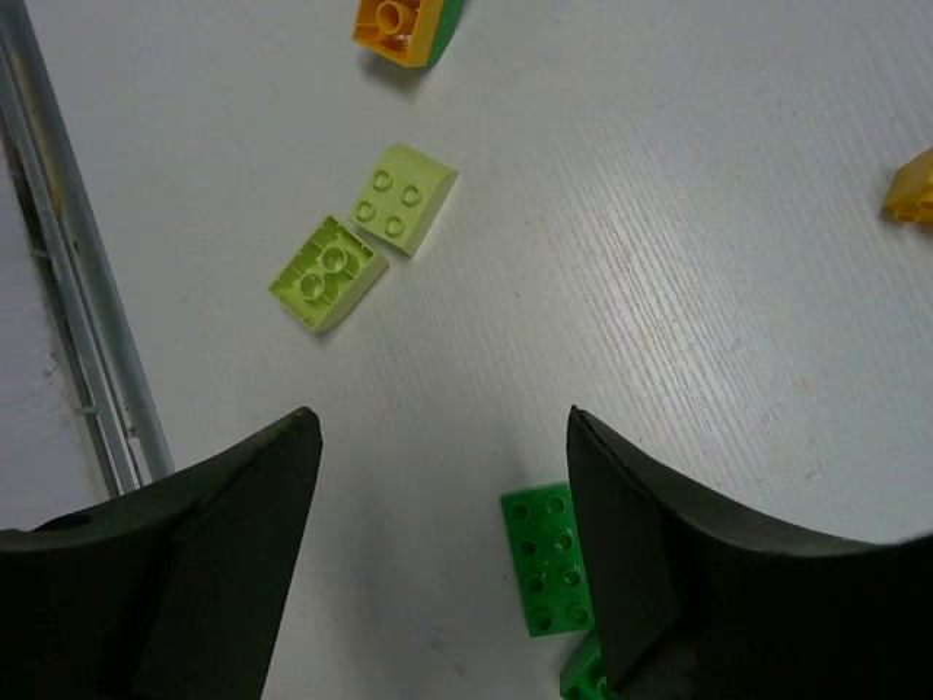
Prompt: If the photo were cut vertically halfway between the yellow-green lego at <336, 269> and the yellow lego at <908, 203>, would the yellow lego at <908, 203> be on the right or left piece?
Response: Right

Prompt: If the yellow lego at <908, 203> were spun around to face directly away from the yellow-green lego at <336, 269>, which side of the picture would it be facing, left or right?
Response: Right

